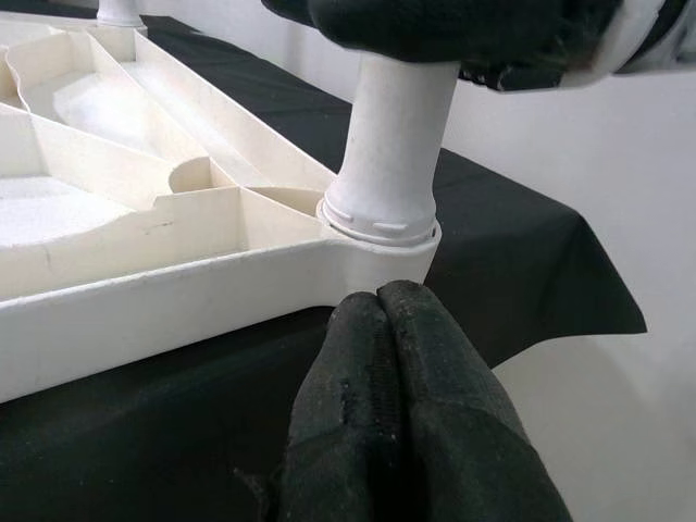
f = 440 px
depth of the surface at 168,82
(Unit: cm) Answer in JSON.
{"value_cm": 37.7}
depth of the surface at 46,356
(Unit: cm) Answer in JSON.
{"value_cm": 13.1}
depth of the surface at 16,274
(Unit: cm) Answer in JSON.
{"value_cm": 15.4}
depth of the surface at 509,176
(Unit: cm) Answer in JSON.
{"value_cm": 48.1}
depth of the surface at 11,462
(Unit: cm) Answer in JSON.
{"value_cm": 13.0}
